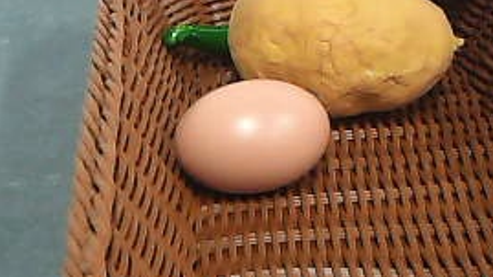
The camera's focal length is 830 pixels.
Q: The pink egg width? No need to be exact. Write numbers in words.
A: six centimetres
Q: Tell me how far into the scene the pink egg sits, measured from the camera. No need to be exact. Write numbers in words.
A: thirty-one centimetres
